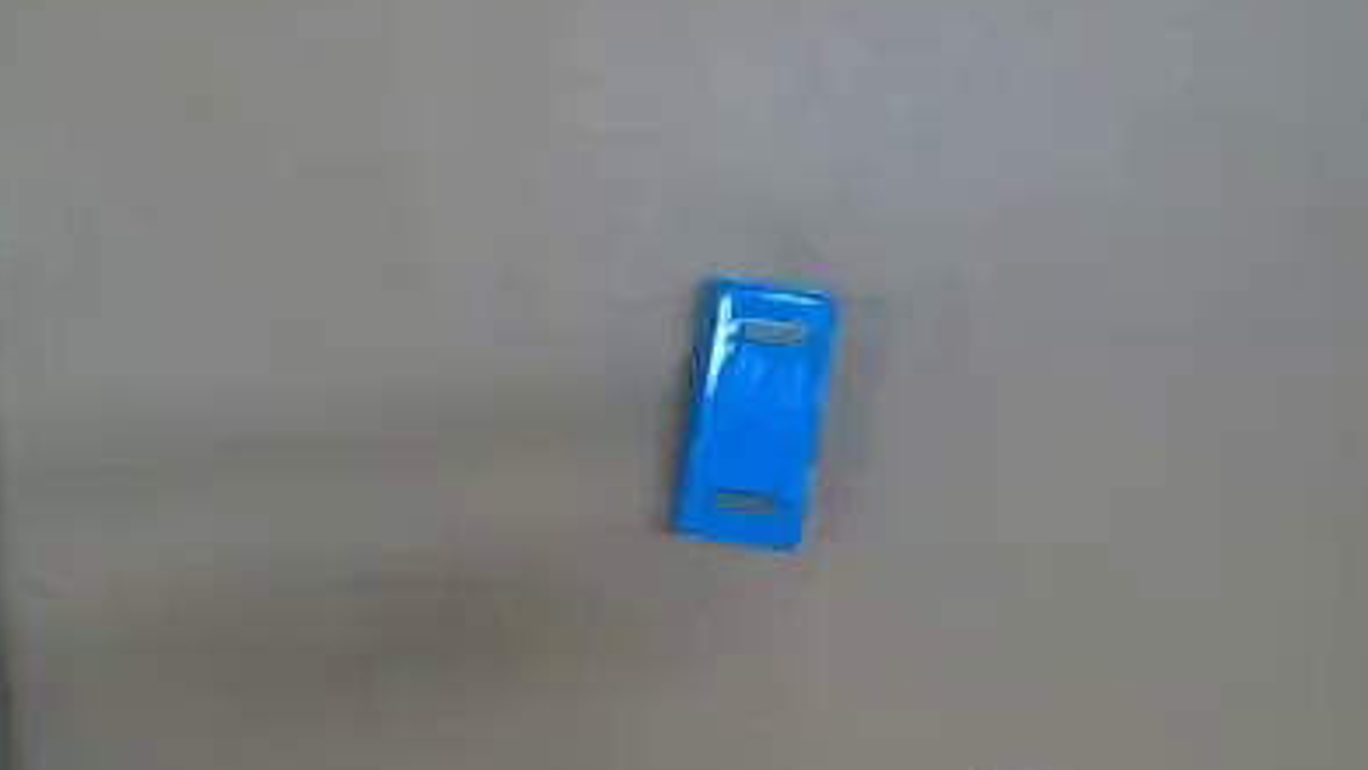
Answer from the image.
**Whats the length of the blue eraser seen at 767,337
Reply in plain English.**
The longest measurement of the blue eraser seen at 767,337 is around 10.9 centimeters.

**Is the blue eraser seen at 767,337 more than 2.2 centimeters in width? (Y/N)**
Y.

